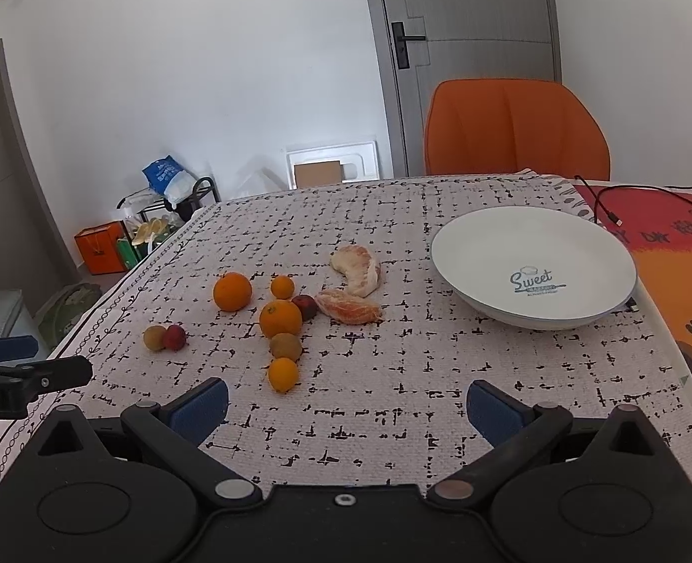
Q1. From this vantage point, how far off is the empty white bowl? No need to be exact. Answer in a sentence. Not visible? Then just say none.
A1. I'd estimate 35 cm.

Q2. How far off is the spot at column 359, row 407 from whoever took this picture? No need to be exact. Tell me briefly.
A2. Approximately 26 cm.

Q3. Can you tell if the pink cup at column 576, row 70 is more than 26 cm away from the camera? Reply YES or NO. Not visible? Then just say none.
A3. none

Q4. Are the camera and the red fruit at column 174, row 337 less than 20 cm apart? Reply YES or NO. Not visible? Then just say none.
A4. NO

